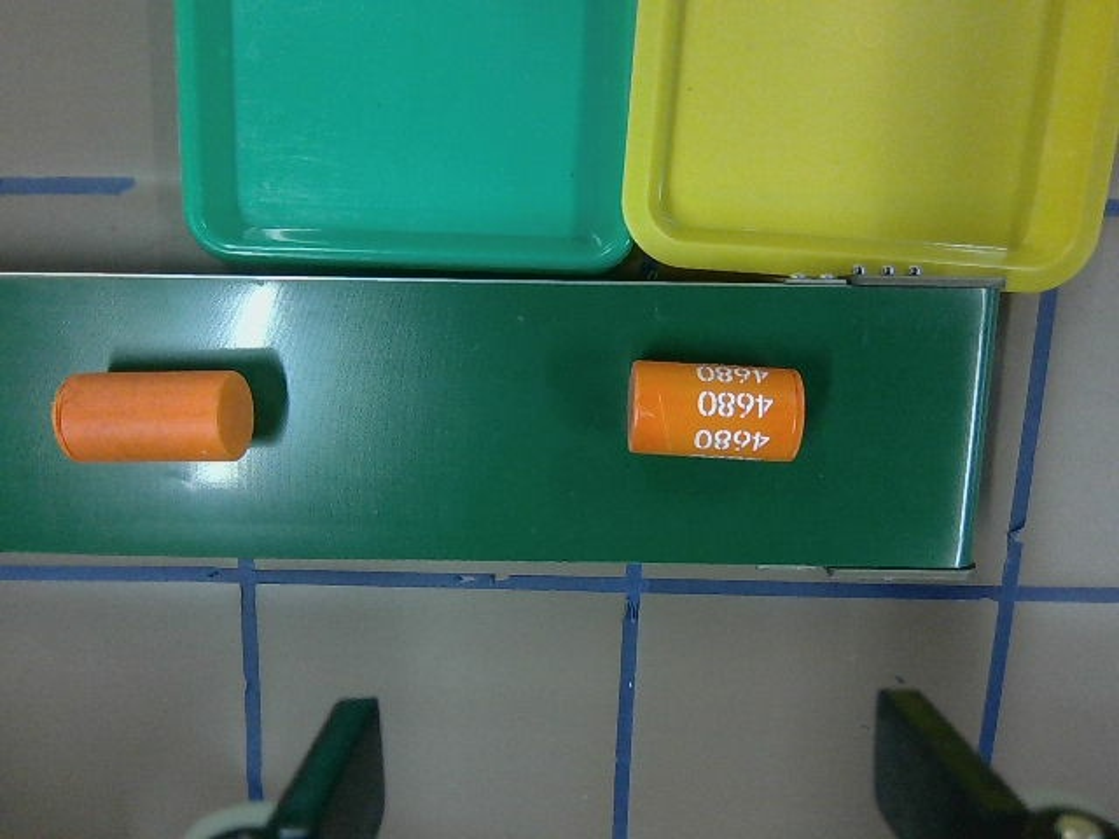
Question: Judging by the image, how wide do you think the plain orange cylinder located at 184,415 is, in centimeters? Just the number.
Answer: 4.3

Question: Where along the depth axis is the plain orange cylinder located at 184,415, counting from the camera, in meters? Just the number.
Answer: 0.391

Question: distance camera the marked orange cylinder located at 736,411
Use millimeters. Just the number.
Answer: 391

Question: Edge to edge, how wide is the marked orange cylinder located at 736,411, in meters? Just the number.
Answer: 0.045

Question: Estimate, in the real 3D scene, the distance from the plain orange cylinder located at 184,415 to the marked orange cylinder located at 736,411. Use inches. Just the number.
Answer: 10.5

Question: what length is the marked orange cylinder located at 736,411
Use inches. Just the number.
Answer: 3.3

